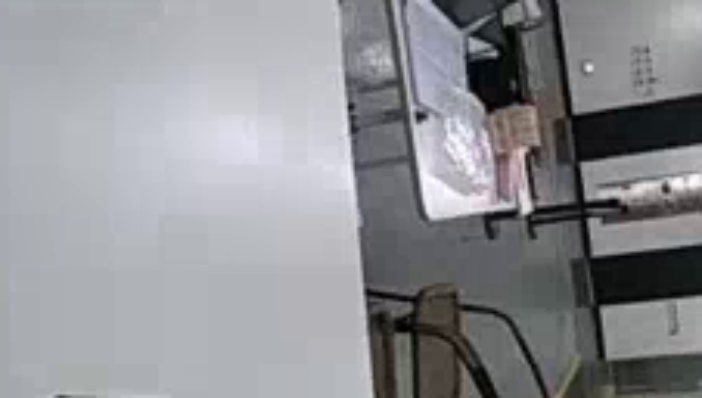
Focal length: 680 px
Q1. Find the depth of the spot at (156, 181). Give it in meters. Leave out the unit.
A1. 0.42

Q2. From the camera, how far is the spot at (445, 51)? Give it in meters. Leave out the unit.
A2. 1.40

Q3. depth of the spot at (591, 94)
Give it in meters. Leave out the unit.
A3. 7.77

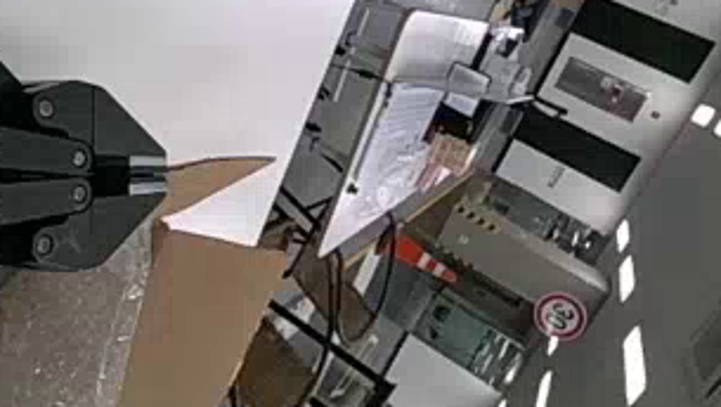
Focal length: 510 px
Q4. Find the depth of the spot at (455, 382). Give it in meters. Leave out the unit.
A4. 8.31

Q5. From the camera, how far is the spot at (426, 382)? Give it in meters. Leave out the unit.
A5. 8.36

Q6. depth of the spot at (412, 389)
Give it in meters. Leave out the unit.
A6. 8.38

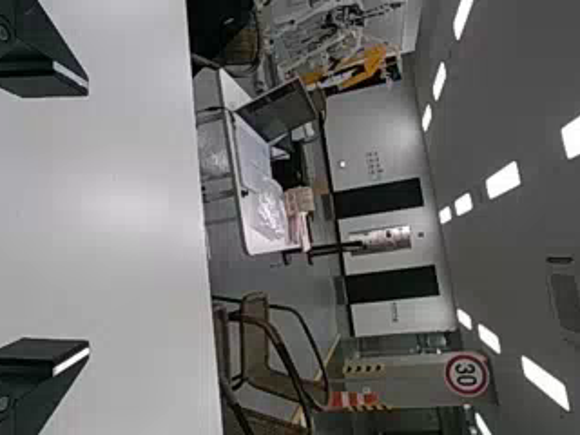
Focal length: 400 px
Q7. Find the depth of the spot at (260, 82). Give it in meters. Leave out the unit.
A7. 4.52

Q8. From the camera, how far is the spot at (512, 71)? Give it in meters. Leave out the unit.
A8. 4.12

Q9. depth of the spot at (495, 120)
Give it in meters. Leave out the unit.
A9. 4.73

